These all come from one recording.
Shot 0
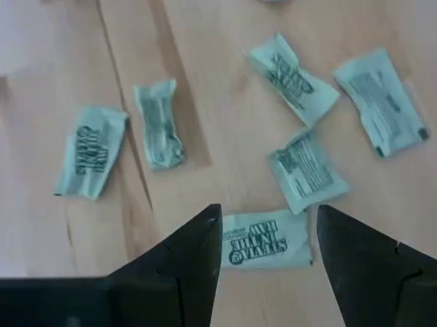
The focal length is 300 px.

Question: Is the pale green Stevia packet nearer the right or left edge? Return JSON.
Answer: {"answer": "left"}

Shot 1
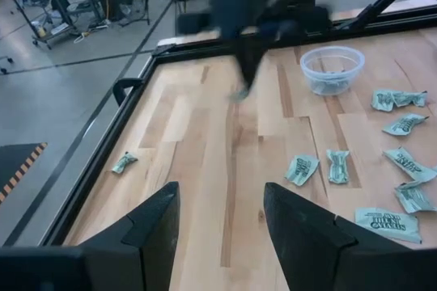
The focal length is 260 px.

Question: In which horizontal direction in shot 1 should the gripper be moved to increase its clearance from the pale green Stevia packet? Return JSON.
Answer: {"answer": "left"}

